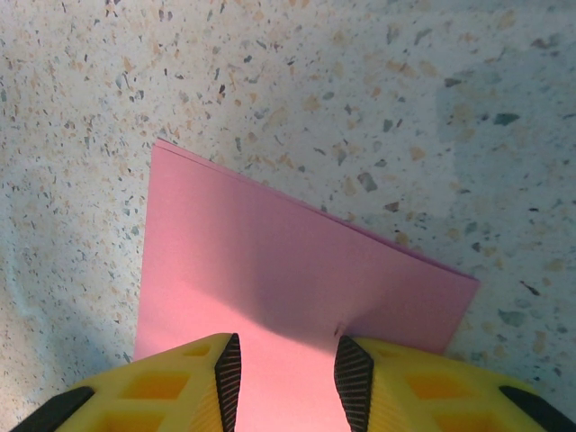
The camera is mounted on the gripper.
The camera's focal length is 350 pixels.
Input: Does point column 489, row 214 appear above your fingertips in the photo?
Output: yep
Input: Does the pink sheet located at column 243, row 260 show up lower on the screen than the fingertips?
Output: nope
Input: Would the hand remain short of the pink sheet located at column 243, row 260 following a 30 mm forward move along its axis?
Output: nope
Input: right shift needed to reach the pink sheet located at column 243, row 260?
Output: nope
